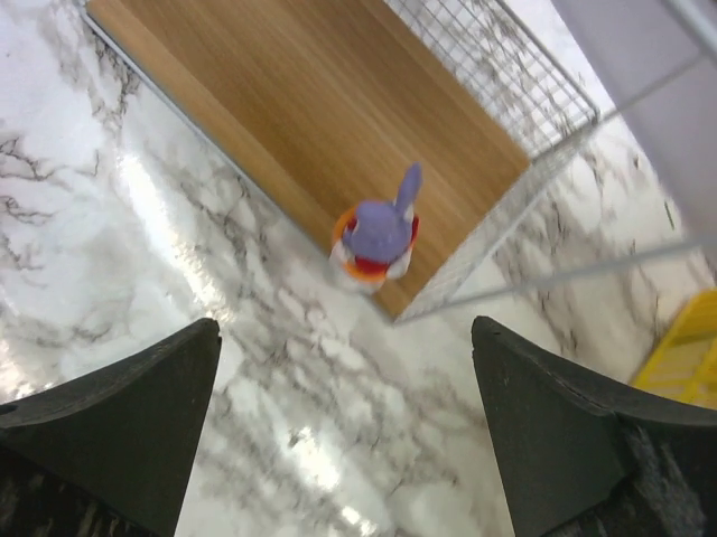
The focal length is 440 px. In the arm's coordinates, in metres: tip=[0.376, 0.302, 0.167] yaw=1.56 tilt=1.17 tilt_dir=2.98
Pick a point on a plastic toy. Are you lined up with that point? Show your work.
Plastic toy: at (376, 232)
Going straight down, the gripper lands at: (278, 360)
Gap right in the image ≈ 0.035 m
Gap up in the image ≈ 0.059 m
Image right, in the arm's axes = (cos(yaw), sin(yaw)) = (cos(1.56), sin(1.56)) = (0.011, 1.000)
Image up, in the arm's axes = (-sin(yaw), cos(yaw)) = (-1.000, 0.011)
Move = gap right × image right + gap up × image up = 0.035 × (0.011, 1.000) + 0.059 × (-1.000, 0.011) = (-0.059, 0.036) m
Target = tip + move = (0.376, 0.302) + (-0.059, 0.036) = (0.317, 0.338) m
Length of the move = √((-0.059)² + 0.036²) = 0.069 m
Lined up (within 0.02 m)? 0.069 ≥ 0.02, so no
